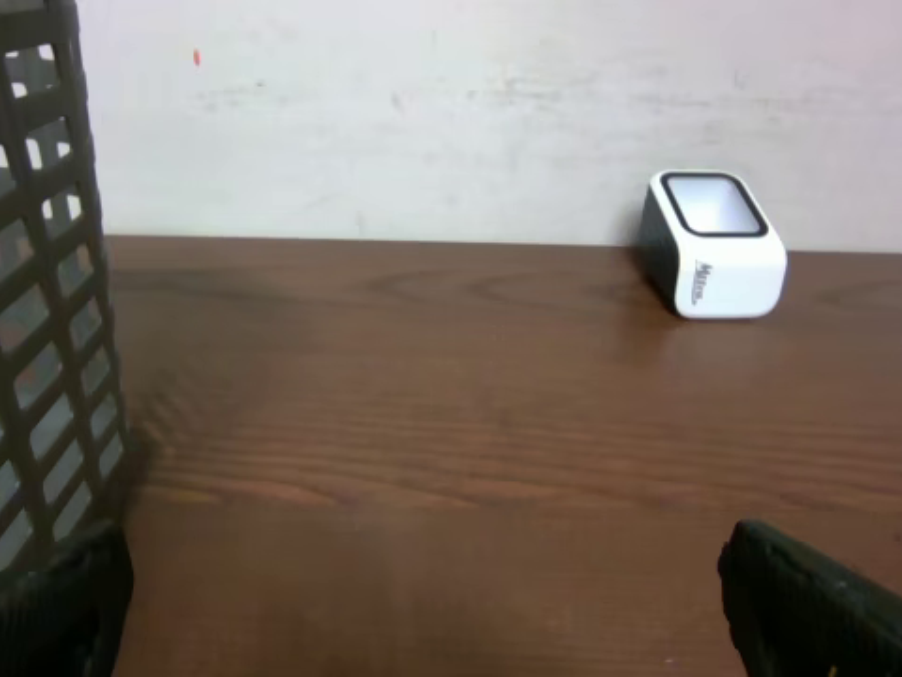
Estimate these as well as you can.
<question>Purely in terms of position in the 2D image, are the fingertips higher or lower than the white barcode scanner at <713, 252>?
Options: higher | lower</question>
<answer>lower</answer>
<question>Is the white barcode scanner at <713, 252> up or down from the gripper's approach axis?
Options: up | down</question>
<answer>down</answer>
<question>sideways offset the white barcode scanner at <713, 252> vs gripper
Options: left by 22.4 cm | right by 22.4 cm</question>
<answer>right by 22.4 cm</answer>
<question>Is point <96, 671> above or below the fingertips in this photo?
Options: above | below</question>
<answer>below</answer>
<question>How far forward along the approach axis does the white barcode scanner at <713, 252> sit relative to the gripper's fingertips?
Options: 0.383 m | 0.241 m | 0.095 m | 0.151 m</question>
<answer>0.383 m</answer>
